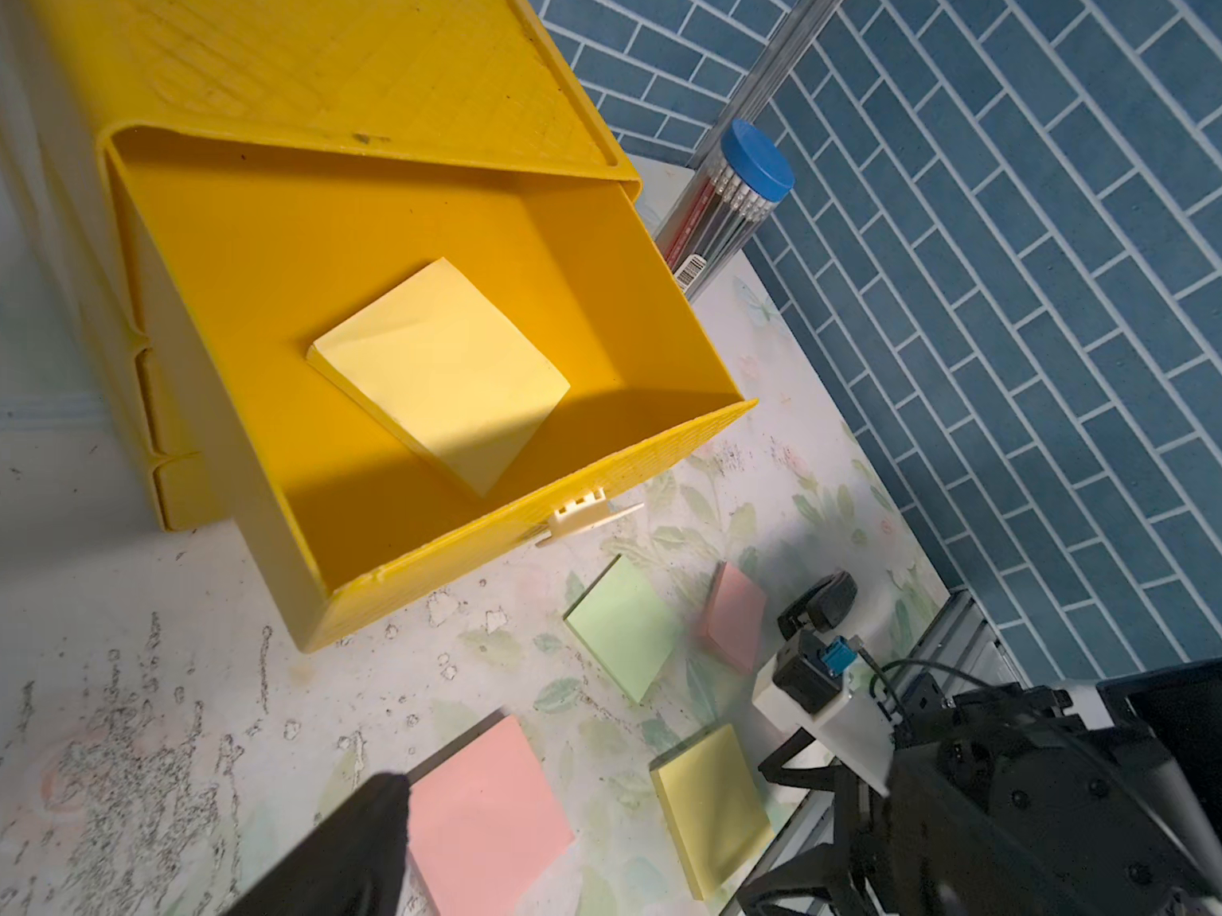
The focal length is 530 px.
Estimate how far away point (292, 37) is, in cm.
16.2
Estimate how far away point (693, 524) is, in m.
0.499
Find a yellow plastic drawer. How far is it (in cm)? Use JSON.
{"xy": [274, 237], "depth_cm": 19.7}
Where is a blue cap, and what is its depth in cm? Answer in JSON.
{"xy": [751, 154], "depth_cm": 41.3}
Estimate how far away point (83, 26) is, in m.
0.124
